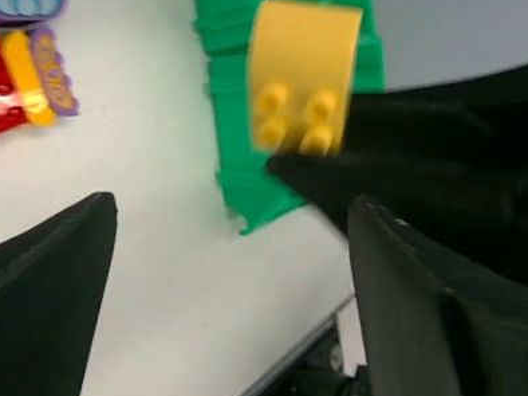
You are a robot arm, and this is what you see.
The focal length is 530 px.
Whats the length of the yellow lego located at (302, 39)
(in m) 0.049 m.
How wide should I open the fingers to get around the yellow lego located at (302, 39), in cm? It measures about 3.2 cm.
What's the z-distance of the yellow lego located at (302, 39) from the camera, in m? The camera is 0.159 m from the yellow lego located at (302, 39).
